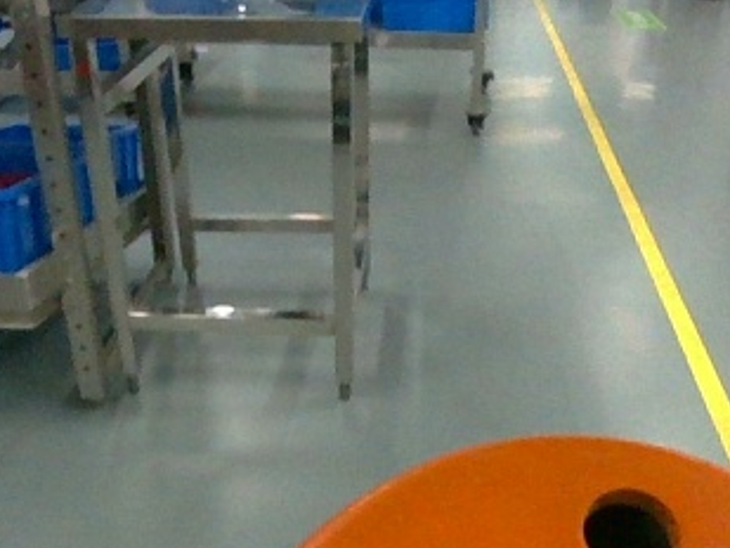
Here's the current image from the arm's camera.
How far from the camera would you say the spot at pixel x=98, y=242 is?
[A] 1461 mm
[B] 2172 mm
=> [B] 2172 mm
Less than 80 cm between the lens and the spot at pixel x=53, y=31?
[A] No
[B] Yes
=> [A] No
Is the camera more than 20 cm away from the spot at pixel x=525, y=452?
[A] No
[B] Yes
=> [A] No
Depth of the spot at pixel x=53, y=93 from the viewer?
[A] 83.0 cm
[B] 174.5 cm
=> [B] 174.5 cm
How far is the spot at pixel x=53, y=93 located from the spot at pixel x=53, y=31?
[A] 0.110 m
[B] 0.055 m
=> [A] 0.110 m
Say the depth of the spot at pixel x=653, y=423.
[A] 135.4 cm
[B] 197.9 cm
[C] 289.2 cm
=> [B] 197.9 cm
